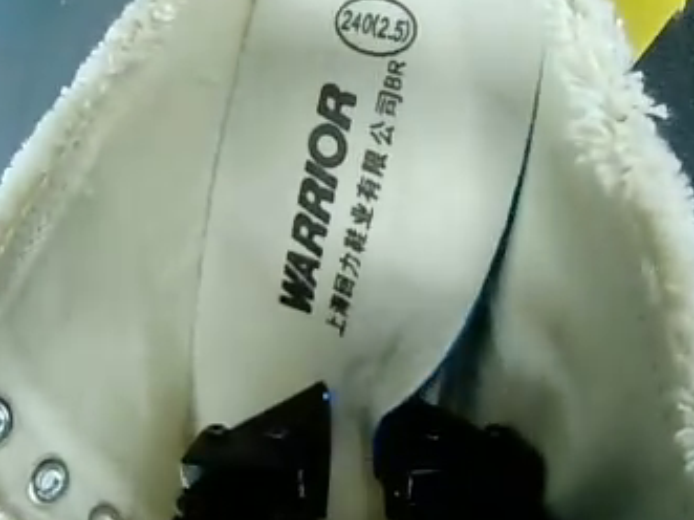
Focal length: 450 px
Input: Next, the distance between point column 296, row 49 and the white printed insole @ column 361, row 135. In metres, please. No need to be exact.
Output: About 0.02 metres.
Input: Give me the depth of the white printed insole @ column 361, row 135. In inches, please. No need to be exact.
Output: About 3 inches.
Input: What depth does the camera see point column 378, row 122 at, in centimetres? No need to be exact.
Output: About 8 centimetres.
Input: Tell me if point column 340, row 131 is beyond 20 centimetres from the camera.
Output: No.
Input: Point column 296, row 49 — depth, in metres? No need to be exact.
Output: About 0.08 metres.
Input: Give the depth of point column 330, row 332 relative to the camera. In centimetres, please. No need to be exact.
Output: About 10 centimetres.
